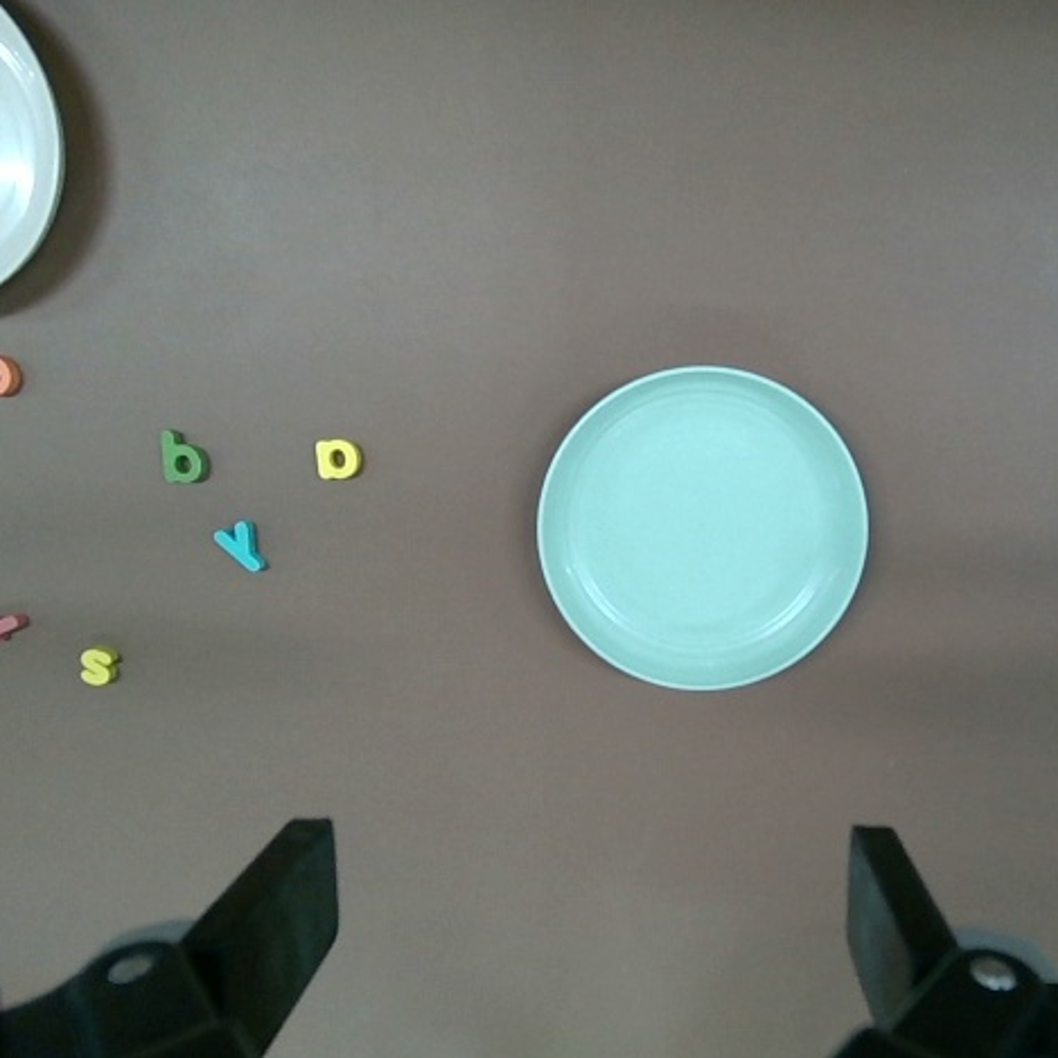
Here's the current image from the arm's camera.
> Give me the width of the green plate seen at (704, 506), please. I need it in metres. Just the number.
0.198
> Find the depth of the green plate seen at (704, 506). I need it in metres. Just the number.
0.542
